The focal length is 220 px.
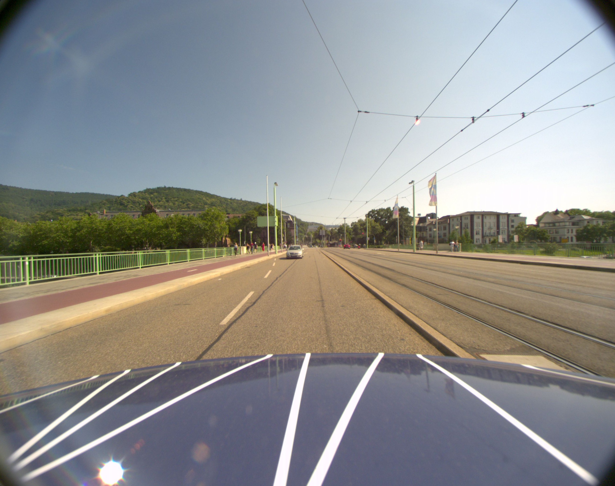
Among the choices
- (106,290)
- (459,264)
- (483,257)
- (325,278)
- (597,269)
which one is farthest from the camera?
(483,257)

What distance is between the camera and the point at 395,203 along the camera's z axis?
38186 mm

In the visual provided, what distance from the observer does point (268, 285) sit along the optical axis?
8.87 m

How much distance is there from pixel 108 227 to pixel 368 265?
291 ft

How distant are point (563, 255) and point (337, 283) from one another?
21.0 m

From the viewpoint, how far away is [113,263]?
430 inches

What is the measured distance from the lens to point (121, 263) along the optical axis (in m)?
11.4

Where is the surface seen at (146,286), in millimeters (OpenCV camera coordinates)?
(-6158, 1554, 8182)

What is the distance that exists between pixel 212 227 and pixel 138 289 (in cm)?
7053

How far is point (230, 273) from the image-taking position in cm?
1254

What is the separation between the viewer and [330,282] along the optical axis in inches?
358

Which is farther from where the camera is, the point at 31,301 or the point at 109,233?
the point at 109,233

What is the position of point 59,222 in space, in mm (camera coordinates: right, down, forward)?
(-82888, -7429, 71806)

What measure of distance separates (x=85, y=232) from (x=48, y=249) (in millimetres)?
23119

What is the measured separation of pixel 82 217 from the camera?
71.7m

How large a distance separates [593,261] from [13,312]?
2762 centimetres

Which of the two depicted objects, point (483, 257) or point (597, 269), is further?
point (483, 257)

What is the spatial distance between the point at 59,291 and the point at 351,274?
438 inches

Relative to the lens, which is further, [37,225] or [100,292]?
[37,225]

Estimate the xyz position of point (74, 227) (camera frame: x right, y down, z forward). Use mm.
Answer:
(-74575, -5662, 68649)

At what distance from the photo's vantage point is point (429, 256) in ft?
85.5

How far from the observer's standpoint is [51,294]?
6.95m

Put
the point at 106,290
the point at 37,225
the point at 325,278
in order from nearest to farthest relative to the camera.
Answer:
the point at 106,290 < the point at 325,278 < the point at 37,225
